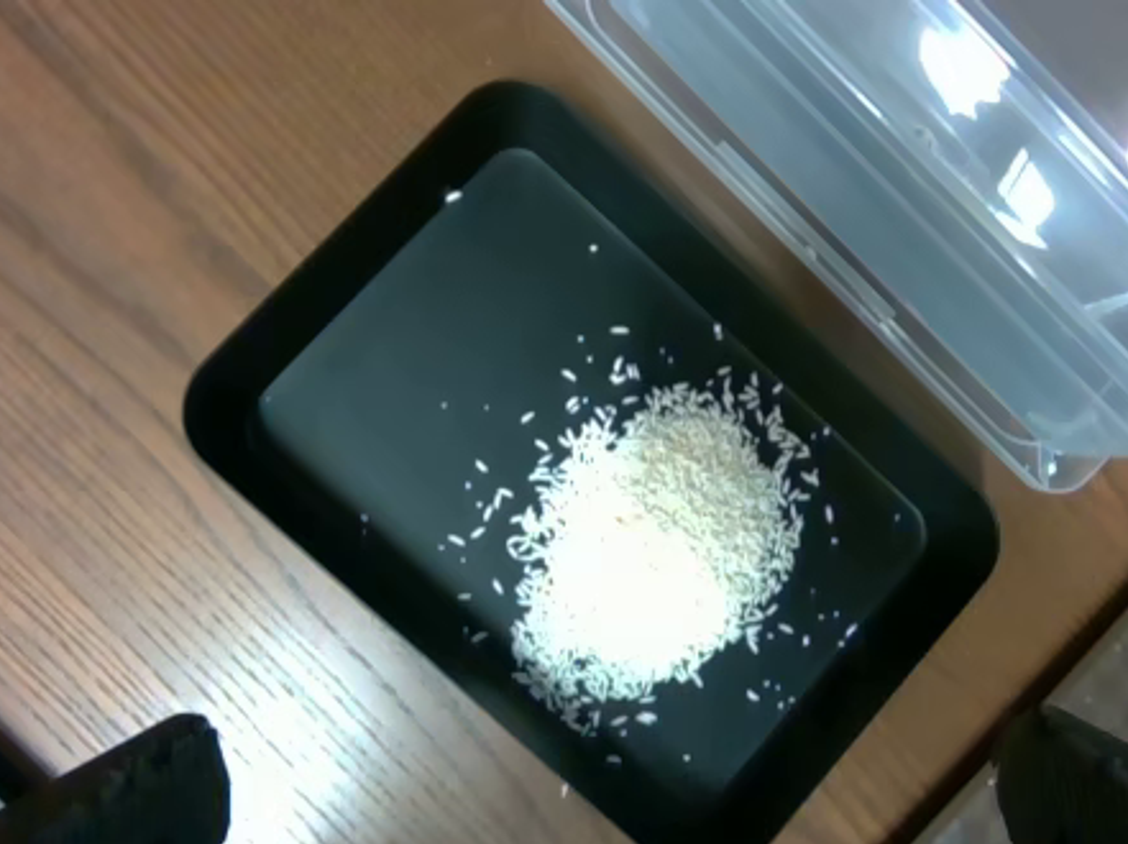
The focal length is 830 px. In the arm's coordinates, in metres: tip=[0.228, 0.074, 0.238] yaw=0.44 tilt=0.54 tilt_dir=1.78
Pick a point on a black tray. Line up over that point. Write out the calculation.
Black tray: at (512, 251)
Going straight down, the gripper lands at: (524, 583)
Offset right in the image ≈ -0.007 m
Offset up in the image ≈ 0.138 m
Image right, in the arm's axes = (cos(yaw), sin(yaw)) = (cos(0.44), sin(0.44)) = (0.905, 0.426)
Image up, in the arm's axes = (-sin(yaw), cos(yaw)) = (-0.426, 0.905)
Move = offset right × image right + offset up × image up = -0.007 × (0.905, 0.426) + 0.138 × (-0.426, 0.905) = (-0.065, 0.122) m
Goal = tip + move = (0.228, 0.074) + (-0.065, 0.122) = (0.163, 0.196) m
Length of the move = √((-0.065)² + 0.122²) = 0.138 m
Already lined up (within 0.02 m)? 0.138 ≥ 0.02, so no
